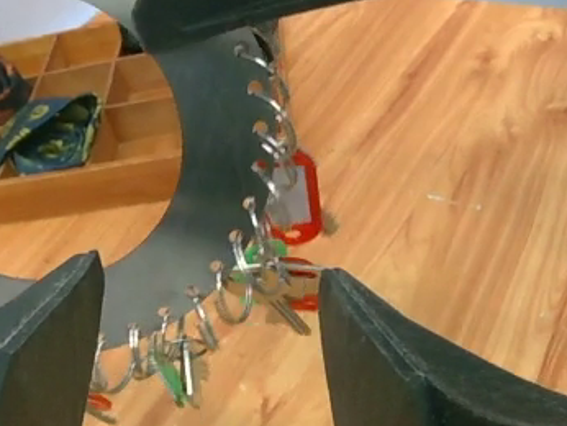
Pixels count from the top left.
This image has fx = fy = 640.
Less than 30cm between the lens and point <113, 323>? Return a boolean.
true
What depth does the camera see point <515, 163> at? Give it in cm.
~52.8cm
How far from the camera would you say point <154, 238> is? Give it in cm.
~18.7cm
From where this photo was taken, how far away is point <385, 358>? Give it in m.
~0.094m
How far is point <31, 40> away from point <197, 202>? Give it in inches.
~24.6in
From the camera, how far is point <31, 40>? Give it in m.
~0.714m
